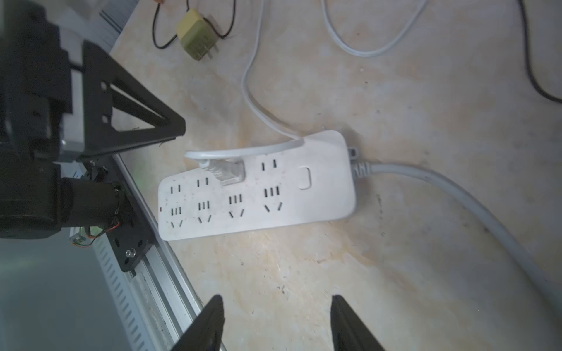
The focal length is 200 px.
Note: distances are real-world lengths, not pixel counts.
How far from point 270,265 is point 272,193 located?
73mm

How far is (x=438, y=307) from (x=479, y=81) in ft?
0.54

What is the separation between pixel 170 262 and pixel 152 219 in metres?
0.06

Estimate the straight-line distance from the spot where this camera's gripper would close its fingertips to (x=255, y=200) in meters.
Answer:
0.10

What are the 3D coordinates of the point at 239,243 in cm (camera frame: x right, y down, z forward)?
(-4.3, 6.5, 22.1)

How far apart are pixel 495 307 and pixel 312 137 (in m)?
0.17

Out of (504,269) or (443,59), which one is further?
(443,59)

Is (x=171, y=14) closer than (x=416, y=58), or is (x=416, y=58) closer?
(x=416, y=58)

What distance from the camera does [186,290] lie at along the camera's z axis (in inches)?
9.19

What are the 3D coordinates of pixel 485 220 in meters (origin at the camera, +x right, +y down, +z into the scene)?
(0.151, 0.026, 0.142)

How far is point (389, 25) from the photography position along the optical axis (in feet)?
0.60

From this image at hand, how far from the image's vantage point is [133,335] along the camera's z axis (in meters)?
0.25

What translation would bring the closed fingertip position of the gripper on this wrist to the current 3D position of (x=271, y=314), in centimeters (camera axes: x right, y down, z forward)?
(-0.7, 7.4, 10.3)

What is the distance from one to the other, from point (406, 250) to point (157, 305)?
0.930 ft

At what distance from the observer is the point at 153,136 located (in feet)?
0.48

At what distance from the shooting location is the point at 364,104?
185 mm

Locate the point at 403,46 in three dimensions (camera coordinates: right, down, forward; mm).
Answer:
(114, -113, 177)

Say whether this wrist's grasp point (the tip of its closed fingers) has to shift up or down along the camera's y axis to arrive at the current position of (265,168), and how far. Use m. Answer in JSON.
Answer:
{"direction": "up", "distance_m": 0.062}

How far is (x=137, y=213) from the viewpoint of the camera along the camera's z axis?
0.889 feet

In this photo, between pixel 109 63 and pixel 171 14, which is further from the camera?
pixel 171 14

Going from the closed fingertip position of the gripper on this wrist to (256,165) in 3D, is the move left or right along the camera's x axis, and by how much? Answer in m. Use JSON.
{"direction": "left", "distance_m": 0.021}

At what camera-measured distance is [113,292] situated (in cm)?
27.4

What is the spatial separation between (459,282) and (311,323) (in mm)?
121

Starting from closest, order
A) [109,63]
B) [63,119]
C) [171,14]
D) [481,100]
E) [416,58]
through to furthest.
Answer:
[63,119] → [109,63] → [481,100] → [416,58] → [171,14]

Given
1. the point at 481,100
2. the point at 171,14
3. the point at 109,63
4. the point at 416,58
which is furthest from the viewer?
the point at 171,14

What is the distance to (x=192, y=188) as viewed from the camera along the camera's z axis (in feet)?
0.72

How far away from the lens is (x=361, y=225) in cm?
17.4
